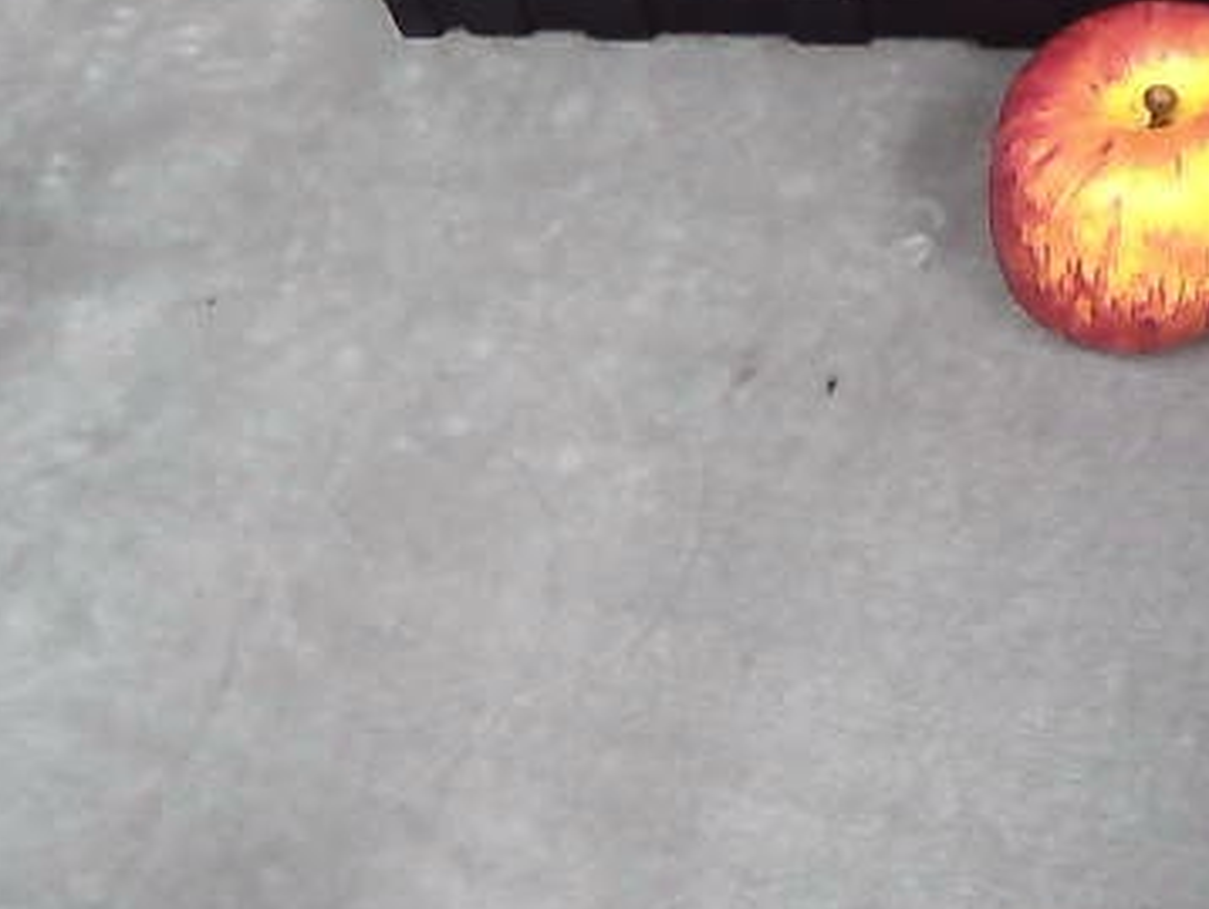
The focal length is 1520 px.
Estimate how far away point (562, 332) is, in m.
0.460
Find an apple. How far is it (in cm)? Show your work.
Position in the image: (1149, 174)
Endpoints: (1151, 1), (1151, 349)
Size in the image = 349 - 1 = 348 px
Real size ≈ 7.9 cm
Distance = focal length · real size / size in the image = 1520 · 7.9 / 348 = 34.5 cm
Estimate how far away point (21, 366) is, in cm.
54.3
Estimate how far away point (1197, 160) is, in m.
0.334
